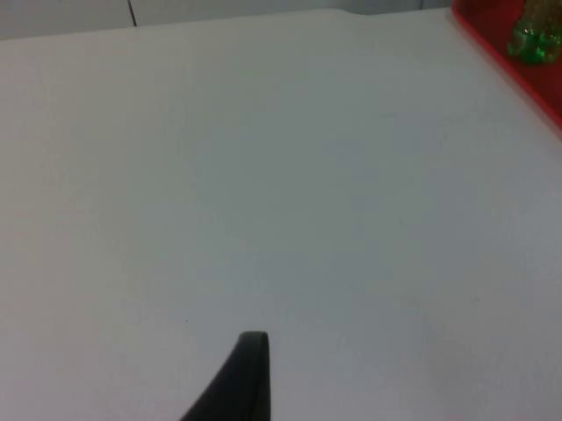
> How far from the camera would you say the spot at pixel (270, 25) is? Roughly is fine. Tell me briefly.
From the viewpoint of this photo, the spot at pixel (270, 25) is 73 cm away.
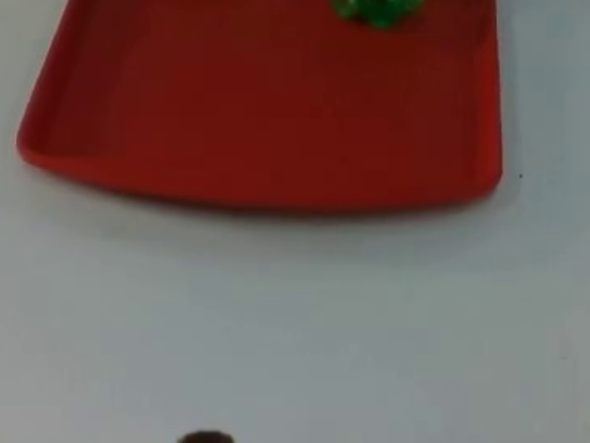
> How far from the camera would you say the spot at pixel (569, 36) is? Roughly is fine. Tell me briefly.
From the viewpoint of this photo, the spot at pixel (569, 36) is 61 cm away.
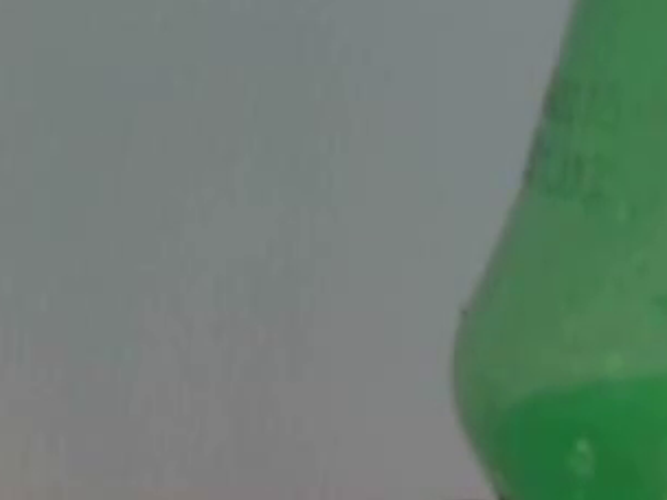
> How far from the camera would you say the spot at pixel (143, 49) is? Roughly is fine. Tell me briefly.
From the viewpoint of this photo, the spot at pixel (143, 49) is 25 cm away.
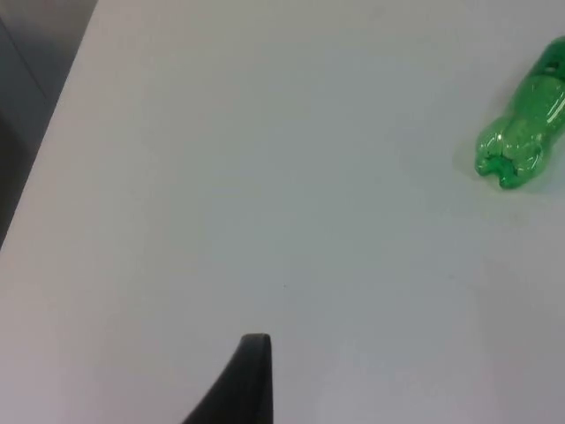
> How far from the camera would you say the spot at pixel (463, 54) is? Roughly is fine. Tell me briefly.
From the viewpoint of this photo, the spot at pixel (463, 54) is 61 cm away.
